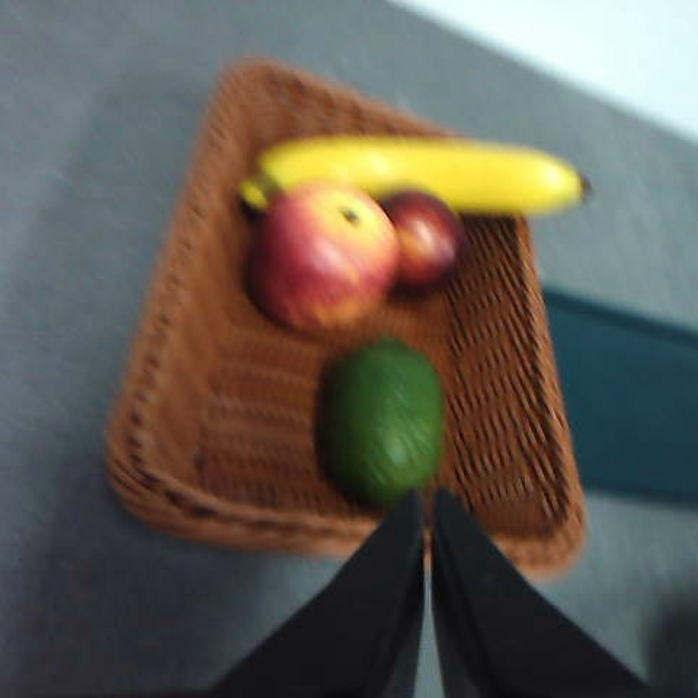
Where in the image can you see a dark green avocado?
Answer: x=383, y=419
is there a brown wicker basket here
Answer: yep
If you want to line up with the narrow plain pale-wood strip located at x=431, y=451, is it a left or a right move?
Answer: narrow plain pale-wood strip not visible
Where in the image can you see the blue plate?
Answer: not in frame
